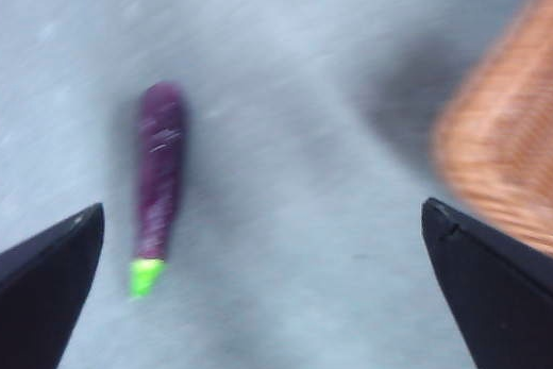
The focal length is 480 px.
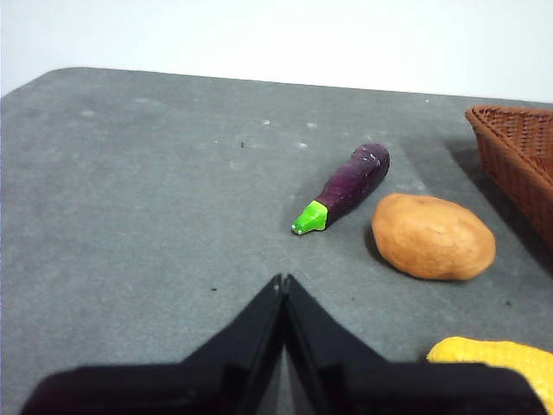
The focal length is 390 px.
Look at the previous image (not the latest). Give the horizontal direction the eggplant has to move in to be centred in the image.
right

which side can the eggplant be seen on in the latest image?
right

